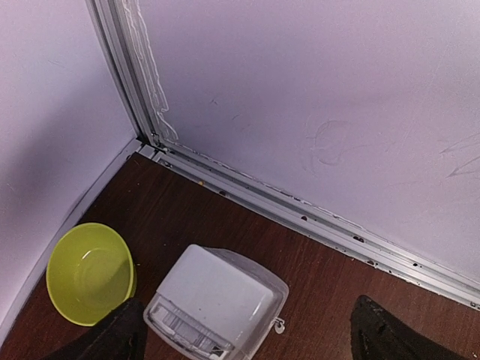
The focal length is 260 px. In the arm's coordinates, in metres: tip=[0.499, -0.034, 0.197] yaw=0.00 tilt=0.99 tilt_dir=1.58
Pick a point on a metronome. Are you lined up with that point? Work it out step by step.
Metronome: pixel (217, 296)
Spot straight below the gripper: (247, 314)
Gap right in the image ≈ -0.010 m
Gap up in the image ≈ 0.006 m
Image right, in the arm's axes = (cos(yaw), sin(yaw)) = (cos(0.00), sin(0.00)) = (1.000, 0.000)
Image up, in the arm's axes = (-sin(yaw), cos(yaw)) = (0.000, 1.000)
Move = gap right × image right + gap up × image up = -0.010 × (1.000, 0.000) + 0.006 × (0.000, 1.000) = (-0.010, 0.006) m
New position = tip + move = (0.499, -0.034) + (-0.010, 0.006) = (0.489, -0.028) m
Distance to move = √((-0.010)² + 0.006²) = 0.012 m
Lined up (within 0.02 m)? 0.012 < 0.02, so yes
